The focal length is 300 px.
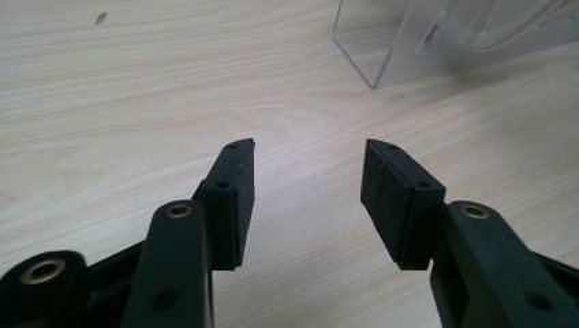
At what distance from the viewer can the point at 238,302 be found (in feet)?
0.439

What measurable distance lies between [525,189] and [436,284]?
0.516 ft

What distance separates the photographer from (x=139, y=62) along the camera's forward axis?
0.207 meters

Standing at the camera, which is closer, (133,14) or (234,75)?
(234,75)

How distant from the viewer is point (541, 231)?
0.562ft

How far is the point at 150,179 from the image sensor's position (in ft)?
0.528

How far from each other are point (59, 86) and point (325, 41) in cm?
19.2

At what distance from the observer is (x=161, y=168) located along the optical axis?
0.165 m

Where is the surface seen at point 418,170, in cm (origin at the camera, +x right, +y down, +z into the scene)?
(3.8, 0.2, 8.7)

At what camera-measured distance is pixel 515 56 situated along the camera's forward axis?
0.855 ft

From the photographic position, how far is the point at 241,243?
86mm

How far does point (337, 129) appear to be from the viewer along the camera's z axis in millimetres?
194

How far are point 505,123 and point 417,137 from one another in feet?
0.249

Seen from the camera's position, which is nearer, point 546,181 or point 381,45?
point 546,181

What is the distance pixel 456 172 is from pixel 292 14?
0.184m

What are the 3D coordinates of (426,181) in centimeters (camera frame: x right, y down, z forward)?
(3.7, 0.5, 8.1)

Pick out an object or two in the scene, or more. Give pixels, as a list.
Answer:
- clear plastic stand (411,47)

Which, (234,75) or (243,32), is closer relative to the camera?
(234,75)
